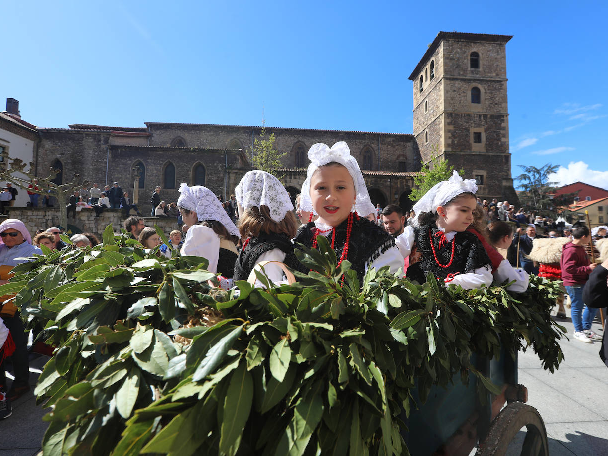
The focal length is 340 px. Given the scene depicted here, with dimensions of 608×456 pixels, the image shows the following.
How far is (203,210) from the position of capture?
3180mm

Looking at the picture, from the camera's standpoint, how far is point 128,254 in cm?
171

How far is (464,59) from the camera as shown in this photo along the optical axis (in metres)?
30.5

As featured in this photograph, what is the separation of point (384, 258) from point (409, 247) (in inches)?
47.7

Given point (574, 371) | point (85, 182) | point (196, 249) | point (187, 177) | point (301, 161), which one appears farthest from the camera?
point (301, 161)

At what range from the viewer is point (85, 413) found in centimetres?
85

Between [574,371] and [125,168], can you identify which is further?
[125,168]

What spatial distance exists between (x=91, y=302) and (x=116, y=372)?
1.19 ft

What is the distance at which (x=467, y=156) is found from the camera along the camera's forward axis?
101 ft

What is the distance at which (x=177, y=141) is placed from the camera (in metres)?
33.3

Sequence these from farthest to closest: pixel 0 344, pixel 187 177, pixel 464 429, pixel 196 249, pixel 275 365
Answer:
1. pixel 187 177
2. pixel 0 344
3. pixel 196 249
4. pixel 464 429
5. pixel 275 365

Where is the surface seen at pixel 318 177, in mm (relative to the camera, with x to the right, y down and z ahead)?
(91, -298, 2027)

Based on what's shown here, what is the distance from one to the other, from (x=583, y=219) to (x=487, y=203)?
3964 centimetres

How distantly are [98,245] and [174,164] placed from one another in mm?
26658

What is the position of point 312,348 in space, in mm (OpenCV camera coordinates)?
(22, 301, 853)

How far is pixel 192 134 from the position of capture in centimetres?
3360

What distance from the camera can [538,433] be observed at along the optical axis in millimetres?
1897

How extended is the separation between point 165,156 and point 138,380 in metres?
28.4

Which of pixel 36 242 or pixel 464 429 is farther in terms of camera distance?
pixel 36 242

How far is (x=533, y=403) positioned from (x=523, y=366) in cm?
115

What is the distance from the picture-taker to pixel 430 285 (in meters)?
1.27

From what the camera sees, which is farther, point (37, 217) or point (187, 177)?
point (187, 177)

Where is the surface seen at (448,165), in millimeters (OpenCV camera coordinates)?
(12974, -5602, 30036)
